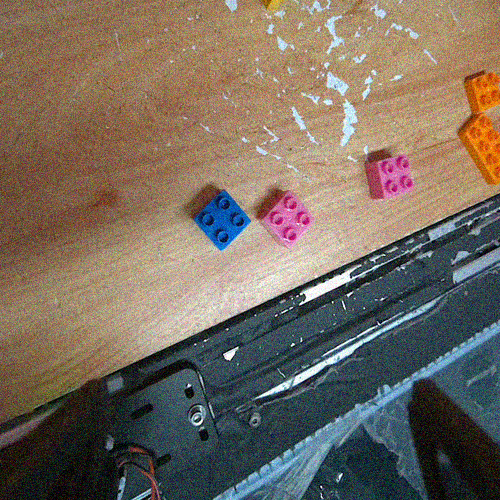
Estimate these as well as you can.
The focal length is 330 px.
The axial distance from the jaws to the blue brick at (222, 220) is 159 millimeters.
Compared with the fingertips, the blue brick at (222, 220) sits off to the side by 25 millimeters to the left.
